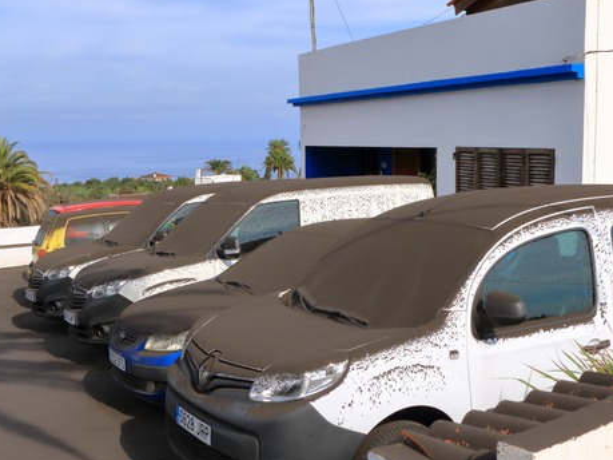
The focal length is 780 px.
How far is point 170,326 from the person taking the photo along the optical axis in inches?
257

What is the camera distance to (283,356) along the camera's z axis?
4433mm

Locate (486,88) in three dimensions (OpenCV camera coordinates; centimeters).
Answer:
(280, -219, 1215)

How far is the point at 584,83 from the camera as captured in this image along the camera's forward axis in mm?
10398

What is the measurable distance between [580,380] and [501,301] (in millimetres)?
568

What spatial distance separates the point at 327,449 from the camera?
4.18 meters

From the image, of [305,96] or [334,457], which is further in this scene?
[305,96]

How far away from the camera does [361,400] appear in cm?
420

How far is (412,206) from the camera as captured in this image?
5908mm

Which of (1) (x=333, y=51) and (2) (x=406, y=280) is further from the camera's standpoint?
(1) (x=333, y=51)

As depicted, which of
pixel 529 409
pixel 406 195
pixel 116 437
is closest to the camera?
pixel 529 409

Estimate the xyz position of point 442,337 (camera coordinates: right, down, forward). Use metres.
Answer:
(0.76, 0.60, 4.34)

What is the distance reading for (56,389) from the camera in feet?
26.5

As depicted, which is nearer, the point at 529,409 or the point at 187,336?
the point at 529,409

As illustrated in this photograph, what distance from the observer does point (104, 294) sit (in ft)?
27.3

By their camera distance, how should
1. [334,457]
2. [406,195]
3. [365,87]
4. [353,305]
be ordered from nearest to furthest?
[334,457]
[353,305]
[406,195]
[365,87]

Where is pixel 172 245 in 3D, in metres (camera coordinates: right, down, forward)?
(-1.55, 0.18, 9.10)

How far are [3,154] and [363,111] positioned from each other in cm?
1284

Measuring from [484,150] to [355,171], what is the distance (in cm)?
626

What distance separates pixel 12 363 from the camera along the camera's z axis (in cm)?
928

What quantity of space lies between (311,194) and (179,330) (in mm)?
3051

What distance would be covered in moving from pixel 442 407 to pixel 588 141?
23.5 ft

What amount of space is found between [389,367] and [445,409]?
1.38 ft
